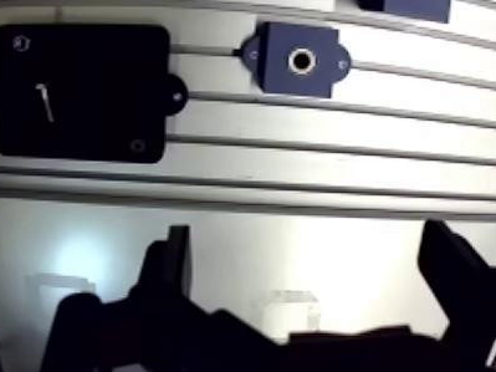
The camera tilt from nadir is 21°.
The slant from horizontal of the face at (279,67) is 2°.
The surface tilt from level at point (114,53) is 1°.
